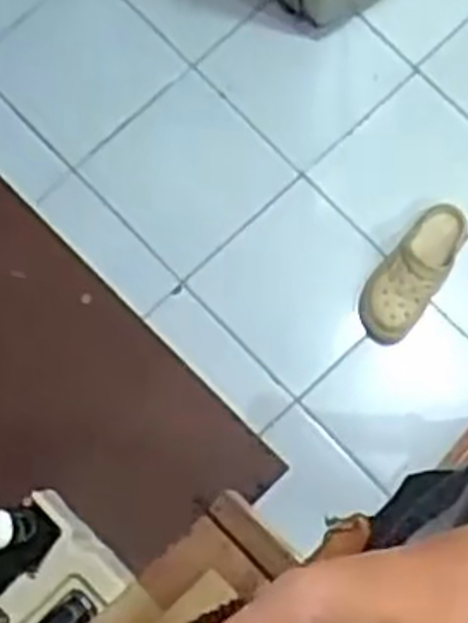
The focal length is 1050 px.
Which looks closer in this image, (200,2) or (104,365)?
(104,365)

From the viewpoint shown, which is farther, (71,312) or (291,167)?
(291,167)

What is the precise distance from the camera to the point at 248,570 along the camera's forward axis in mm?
853

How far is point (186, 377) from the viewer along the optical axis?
3.460 feet

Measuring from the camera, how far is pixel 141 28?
2.02m

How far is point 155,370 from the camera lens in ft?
3.53

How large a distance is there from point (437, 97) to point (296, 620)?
1.76 metres

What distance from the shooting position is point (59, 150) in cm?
201.4

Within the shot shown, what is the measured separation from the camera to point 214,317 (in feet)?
6.65

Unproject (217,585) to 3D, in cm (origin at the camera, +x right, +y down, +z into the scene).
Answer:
(-1.3, 22.3, 85.1)

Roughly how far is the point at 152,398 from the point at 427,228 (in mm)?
875

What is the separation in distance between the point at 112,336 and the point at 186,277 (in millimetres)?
882

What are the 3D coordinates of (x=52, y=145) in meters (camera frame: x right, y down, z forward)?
(-0.340, -0.311, 2.017)

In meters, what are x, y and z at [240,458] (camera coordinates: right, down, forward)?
(0.006, 0.147, 1.052)

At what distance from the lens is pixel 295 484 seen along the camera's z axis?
176.4cm

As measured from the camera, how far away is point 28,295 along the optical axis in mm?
1080

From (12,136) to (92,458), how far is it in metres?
1.05

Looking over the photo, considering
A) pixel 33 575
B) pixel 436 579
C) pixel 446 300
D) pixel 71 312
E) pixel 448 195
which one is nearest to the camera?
pixel 436 579

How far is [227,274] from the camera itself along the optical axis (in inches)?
77.53

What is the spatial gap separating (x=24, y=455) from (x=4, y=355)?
0.11m

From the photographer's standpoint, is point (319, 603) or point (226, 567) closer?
point (319, 603)

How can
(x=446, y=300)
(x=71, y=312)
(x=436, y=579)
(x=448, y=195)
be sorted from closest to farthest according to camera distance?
(x=436, y=579) < (x=71, y=312) < (x=446, y=300) < (x=448, y=195)

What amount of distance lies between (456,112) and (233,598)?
136.2 centimetres
